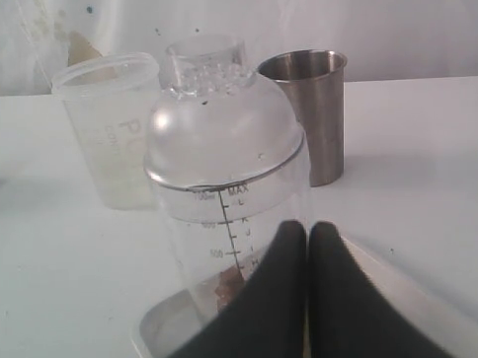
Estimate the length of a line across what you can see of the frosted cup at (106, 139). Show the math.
Actual span ≈ 15.4 cm
Opposite edges: (106, 57), (106, 204)
Span in the image = 204 - 57 = 147 px
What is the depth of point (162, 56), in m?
0.838
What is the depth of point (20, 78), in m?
0.916
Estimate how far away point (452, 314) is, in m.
0.325
